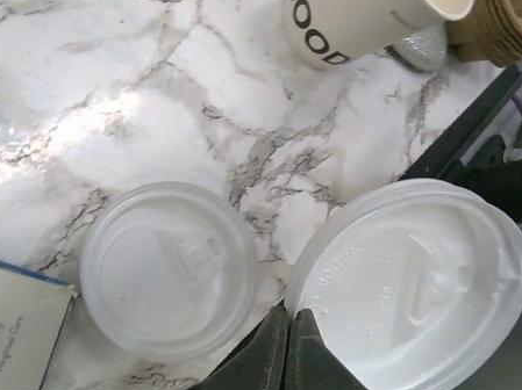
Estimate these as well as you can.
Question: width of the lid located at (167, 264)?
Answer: 3.5 in

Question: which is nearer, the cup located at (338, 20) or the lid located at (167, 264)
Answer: the lid

